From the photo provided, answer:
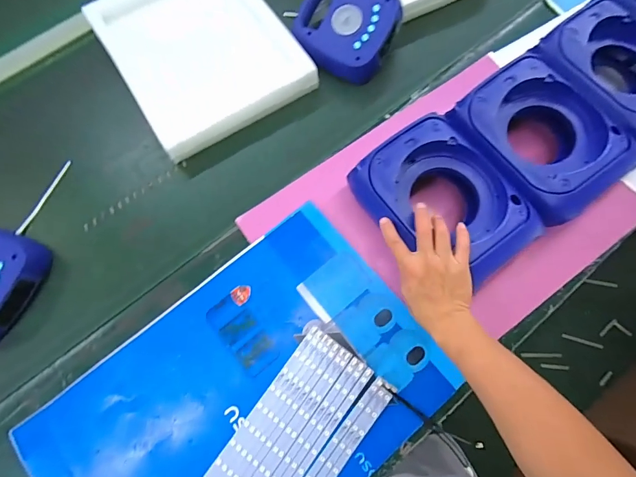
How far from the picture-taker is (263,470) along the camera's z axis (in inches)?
18.68

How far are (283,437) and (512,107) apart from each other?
0.564 metres

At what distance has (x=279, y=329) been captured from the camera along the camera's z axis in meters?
0.528

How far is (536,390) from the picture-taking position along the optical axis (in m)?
0.347

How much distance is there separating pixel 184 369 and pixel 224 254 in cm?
17.1

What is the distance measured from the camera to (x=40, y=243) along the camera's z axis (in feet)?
1.843

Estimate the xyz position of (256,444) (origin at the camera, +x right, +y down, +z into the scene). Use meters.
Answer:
(-0.080, 0.268, 0.481)

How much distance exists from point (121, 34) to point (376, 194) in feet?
1.730

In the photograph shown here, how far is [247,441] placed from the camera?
0.482 metres

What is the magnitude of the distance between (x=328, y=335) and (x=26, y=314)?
44.0 cm

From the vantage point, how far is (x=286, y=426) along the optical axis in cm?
48.7

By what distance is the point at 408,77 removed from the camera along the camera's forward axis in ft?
2.055

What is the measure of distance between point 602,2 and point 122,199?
79.1 centimetres

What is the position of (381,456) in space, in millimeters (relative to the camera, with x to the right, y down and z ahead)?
(82, 281, 478)

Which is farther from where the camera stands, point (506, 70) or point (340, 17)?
point (340, 17)

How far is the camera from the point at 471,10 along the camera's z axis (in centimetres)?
67.5

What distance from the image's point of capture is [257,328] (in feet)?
1.738

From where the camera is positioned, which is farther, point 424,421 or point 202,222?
point 202,222

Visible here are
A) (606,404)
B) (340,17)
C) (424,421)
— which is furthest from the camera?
(606,404)

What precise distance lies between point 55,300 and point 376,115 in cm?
58.3

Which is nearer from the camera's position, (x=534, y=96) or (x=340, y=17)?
(x=534, y=96)

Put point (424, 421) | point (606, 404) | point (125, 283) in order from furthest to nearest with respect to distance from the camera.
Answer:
point (606, 404)
point (125, 283)
point (424, 421)

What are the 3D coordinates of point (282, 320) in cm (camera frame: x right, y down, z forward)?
(-5.1, 11.8, 53.2)
